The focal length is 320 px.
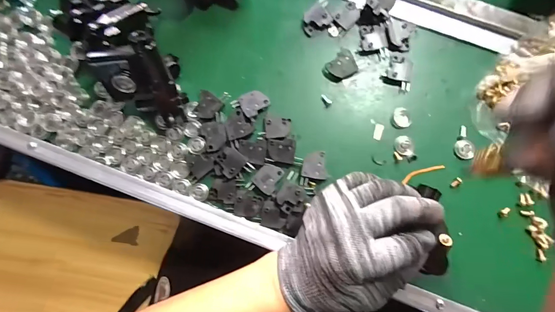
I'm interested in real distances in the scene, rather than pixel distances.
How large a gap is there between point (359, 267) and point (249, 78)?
0.21 meters

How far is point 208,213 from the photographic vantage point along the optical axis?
0.31 metres

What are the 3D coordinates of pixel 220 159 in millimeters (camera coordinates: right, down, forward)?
(-56, 3, 308)

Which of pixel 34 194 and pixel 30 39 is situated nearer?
pixel 30 39

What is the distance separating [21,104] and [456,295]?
474 millimetres

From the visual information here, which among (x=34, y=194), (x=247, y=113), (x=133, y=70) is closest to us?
(x=133, y=70)

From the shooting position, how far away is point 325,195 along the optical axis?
25.2 centimetres

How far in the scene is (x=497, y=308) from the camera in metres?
0.30

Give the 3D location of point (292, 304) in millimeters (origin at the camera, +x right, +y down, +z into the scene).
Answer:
(12, 117, 248)

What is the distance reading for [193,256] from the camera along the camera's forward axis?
487mm

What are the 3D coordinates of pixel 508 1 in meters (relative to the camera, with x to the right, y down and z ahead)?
(0.237, -0.158, 0.323)

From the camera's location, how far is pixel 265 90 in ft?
1.06

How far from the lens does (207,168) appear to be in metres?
0.31

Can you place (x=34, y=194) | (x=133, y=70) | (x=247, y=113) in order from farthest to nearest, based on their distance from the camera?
(x=34, y=194)
(x=247, y=113)
(x=133, y=70)

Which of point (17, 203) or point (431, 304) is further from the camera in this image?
point (17, 203)

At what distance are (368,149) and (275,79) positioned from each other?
118mm

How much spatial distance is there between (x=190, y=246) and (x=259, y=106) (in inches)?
11.24

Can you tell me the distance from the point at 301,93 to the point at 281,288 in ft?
0.61

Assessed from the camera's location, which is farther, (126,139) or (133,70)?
(126,139)

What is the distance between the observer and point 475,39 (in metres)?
0.32

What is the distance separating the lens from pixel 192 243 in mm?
493

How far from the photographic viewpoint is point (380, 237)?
216 mm

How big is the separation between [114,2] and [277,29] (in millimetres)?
159
